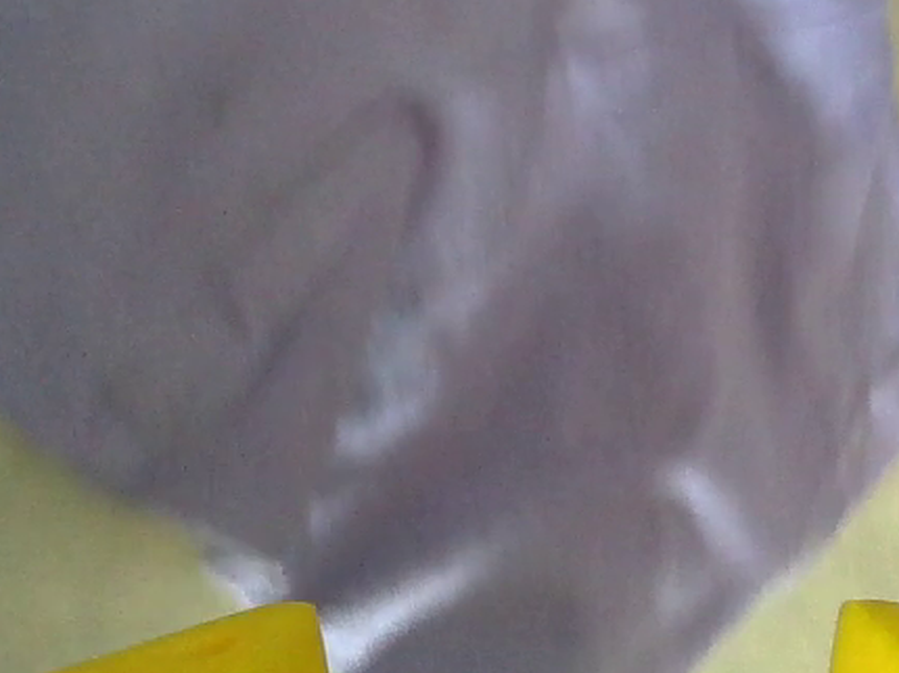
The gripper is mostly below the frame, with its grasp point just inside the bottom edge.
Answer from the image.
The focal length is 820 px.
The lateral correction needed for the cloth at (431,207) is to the left.
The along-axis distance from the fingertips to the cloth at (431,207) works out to 8 cm.
